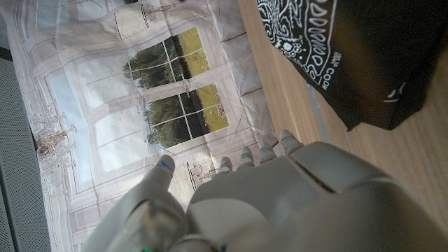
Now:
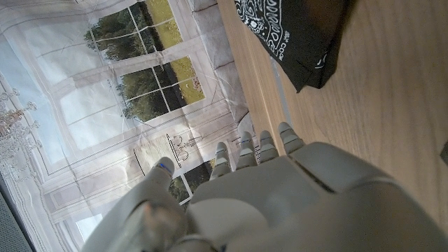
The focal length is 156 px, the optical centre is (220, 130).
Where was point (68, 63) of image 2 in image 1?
[106, 91]
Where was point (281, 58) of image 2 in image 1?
[325, 87]
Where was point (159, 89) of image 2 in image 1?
[184, 115]
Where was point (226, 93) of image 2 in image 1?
[252, 121]
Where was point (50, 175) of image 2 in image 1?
[77, 194]
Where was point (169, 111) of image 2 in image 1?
[191, 138]
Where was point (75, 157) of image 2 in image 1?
[100, 179]
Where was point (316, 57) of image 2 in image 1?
[386, 87]
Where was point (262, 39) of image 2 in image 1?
[297, 64]
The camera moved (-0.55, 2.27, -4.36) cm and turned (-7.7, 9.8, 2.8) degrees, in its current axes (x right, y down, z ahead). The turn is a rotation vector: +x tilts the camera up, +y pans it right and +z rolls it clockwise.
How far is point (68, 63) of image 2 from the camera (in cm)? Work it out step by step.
In image 1: (106, 91)
Lens distortion: small, but non-square pixels can throw off triangulation
Depth ≈ 45.1 cm
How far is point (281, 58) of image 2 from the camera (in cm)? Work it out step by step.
In image 1: (325, 87)
Lens distortion: small, but non-square pixels can throw off triangulation
Depth ≈ 21.2 cm
